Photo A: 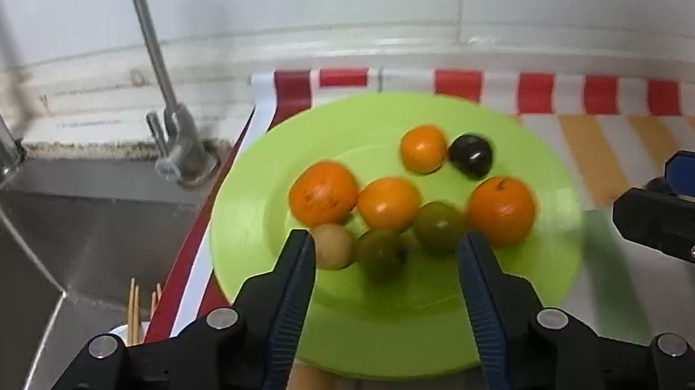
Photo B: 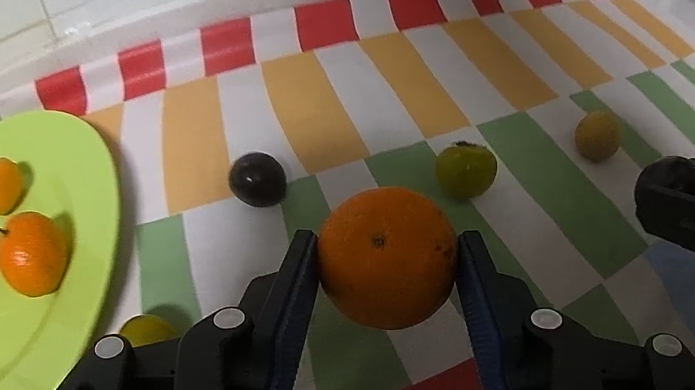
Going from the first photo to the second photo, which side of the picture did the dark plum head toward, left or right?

left

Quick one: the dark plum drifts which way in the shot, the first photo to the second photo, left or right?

left

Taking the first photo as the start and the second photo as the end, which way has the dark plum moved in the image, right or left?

left

